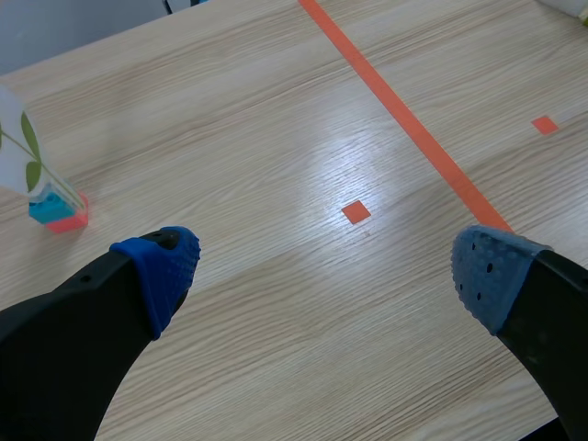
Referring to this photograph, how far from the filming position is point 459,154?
35.2 cm

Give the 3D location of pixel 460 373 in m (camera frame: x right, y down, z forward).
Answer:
(0.124, 0.110, 0.271)

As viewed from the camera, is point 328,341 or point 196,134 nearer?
point 328,341

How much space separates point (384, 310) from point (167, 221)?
0.217 metres

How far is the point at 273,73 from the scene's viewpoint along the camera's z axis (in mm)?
422

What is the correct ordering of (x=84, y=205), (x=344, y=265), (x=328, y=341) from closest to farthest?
(x=328, y=341) < (x=344, y=265) < (x=84, y=205)

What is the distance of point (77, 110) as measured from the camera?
0.424 metres

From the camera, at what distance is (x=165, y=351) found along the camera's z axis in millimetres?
296

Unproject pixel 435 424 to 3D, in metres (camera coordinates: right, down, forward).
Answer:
(0.100, 0.142, 0.258)

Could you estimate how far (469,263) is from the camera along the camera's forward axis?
0.100 meters

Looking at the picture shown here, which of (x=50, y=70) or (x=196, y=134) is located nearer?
(x=196, y=134)

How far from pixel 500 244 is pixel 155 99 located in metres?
0.425

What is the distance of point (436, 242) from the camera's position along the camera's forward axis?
0.316m

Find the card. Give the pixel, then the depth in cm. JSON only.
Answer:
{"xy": [16, 152], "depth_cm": 26.8}

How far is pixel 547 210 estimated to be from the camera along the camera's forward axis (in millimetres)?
320

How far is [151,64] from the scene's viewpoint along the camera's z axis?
1.463 feet

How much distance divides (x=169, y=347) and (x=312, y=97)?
29.1cm

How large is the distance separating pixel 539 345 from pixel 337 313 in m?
0.222
